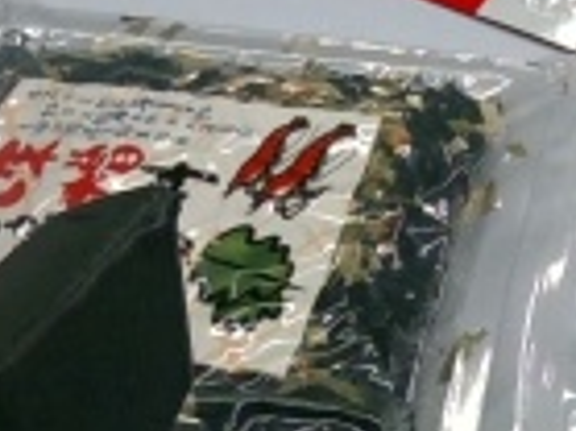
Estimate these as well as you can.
Is the gap between the camera and the spot at (35, 151) smaller than 150 mm? no
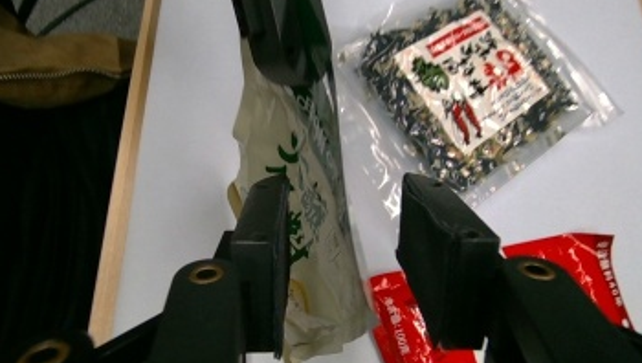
Is the gap between the camera and the spot at (395, 112) smaller than 500 mm? yes
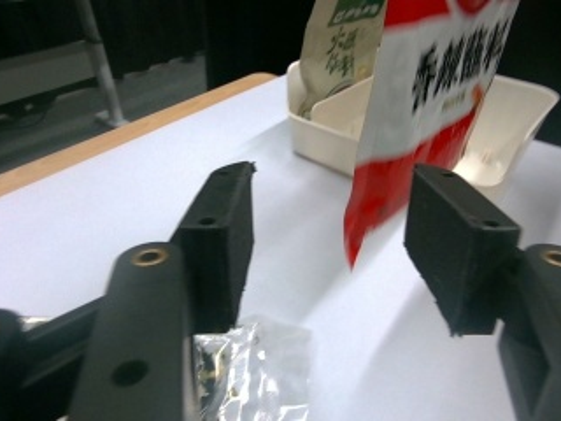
Is the gap between the camera and the spot at (460, 246) smaller than 50 mm? no
